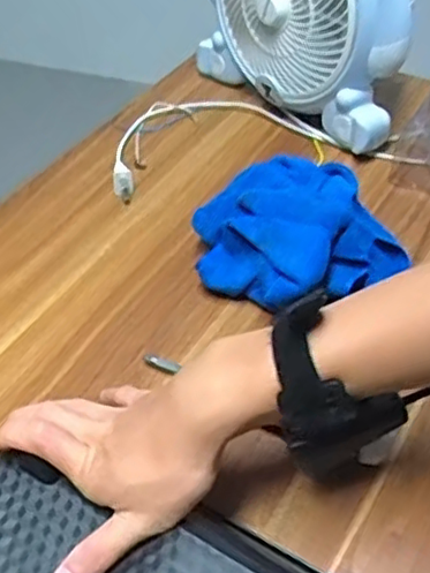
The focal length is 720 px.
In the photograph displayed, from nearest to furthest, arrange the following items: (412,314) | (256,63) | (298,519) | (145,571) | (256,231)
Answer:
(412,314) → (145,571) → (298,519) → (256,231) → (256,63)

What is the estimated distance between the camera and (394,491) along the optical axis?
1.520 ft

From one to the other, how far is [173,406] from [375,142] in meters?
0.417

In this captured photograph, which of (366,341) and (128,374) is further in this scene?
(128,374)

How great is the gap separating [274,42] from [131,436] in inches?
18.14

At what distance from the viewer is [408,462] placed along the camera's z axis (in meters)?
0.472

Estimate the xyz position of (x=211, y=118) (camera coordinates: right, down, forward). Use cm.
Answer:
(-0.4, -18.8, 78.7)

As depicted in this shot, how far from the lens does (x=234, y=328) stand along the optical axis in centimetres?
57.0

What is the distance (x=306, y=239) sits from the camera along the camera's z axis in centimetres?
51.3

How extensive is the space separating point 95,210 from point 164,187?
0.237ft

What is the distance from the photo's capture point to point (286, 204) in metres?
0.556

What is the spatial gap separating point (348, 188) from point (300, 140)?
188 mm

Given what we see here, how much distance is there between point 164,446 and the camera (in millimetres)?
394

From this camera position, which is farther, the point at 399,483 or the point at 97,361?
the point at 97,361

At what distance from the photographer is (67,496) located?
44.1 cm

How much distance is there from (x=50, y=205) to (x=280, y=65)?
274 millimetres

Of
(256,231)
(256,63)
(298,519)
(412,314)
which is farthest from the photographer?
(256,63)

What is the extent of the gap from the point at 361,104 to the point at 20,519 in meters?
0.472

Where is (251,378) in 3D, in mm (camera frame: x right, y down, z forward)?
(19, 46, 371)

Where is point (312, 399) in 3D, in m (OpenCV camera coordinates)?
(0.049, 0.056, 0.364)

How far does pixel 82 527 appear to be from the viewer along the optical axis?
430mm

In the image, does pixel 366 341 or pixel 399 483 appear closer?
pixel 366 341

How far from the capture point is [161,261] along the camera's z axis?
63.2cm
